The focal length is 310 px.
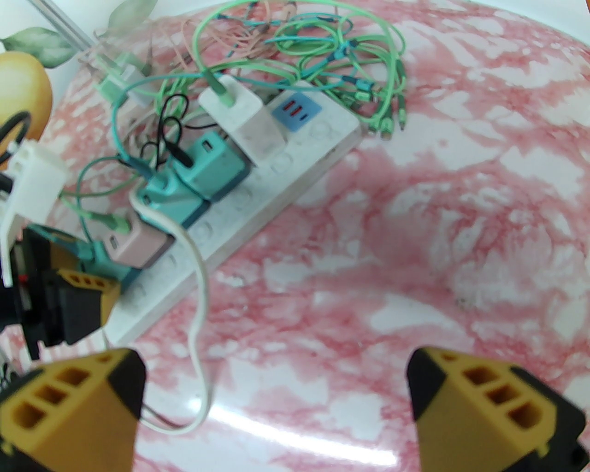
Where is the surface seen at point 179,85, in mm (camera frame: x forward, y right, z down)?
(290, -103, -148)

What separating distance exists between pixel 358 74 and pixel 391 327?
9.51 inches

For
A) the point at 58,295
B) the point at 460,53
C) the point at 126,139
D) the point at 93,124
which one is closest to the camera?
the point at 58,295

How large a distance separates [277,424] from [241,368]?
5.7 centimetres

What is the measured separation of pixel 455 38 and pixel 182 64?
363mm

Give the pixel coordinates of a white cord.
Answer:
[201, 294]

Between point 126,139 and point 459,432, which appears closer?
point 459,432

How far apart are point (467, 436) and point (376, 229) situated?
0.190 meters

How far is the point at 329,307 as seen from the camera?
8.85 inches

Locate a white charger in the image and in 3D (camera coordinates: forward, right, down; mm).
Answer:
(244, 119), at (195, -21, -69)

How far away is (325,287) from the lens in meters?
0.231

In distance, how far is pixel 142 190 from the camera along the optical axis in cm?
21.3

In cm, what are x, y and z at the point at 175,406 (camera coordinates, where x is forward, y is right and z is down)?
(23.5, -9.4, 16.9)

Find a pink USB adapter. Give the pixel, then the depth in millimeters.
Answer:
(138, 247), 225 millimeters

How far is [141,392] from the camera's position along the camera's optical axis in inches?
3.46

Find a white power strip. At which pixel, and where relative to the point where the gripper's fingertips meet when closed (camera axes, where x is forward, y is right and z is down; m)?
[286,179], offset (0.143, 0.006, -0.083)

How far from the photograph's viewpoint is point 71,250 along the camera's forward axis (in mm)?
216

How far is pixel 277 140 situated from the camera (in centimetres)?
23.1

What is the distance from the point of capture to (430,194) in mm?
225

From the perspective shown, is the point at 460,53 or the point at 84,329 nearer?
the point at 84,329

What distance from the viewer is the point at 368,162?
0.250 metres
